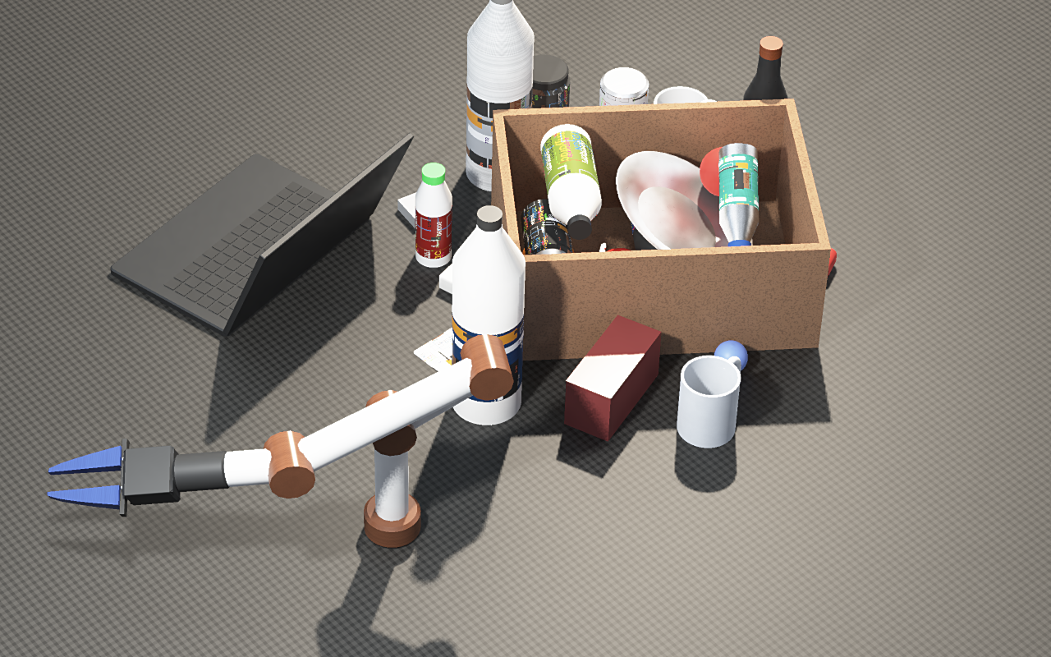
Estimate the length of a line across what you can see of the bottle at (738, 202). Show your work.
True size ~ 13.6 cm
Edges: (737, 144), (739, 245)
Size in the image = sqrt((739 - 737)**2 + (245 - 144)**2) = 101 px
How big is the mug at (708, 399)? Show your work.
True size ~ 11.4 cm
Edges: (704, 447), (712, 355)
Size in the image = sqrt((712 - 704)**2 + (447 - 355)**2) = 92 px
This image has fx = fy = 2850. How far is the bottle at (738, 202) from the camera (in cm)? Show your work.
Distance from the camera = focal length * true size / size in the image = 2850 * 13.6 / 101 = 383.8 cm
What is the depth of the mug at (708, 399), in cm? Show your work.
Distance from the camera = focal length * true size / size in the image = 2850 * 11.4 / 92 = 353.2 cm
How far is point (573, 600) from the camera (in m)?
3.352
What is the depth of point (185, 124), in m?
3.978
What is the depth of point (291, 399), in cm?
358.6
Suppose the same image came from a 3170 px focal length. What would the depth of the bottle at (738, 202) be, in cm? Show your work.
Distance from the camera = focal length * true size / size in the image = 3170 * 13.6 / 101 = 426.9 cm
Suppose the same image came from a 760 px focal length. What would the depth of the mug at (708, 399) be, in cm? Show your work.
Distance from the camera = focal length * true size / size in the image = 760 * 11.4 / 92 = 94.2 cm
